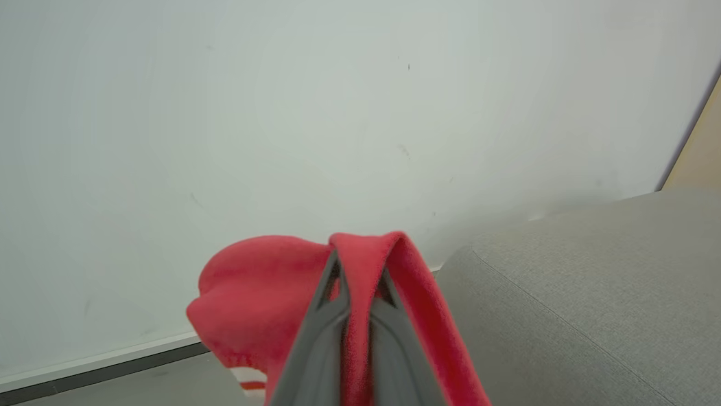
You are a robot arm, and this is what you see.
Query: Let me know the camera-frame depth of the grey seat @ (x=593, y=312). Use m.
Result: Estimated at 0.462 m.
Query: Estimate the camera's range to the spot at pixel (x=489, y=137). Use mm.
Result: Approximately 857 mm.
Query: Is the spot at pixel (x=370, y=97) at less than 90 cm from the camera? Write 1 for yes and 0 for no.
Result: 1
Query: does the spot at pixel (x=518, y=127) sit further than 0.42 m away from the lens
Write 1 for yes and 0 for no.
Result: 1
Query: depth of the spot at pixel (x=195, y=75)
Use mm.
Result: The depth is 505 mm.
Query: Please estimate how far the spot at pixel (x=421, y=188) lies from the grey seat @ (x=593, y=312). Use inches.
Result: Roughly 17.6 in.
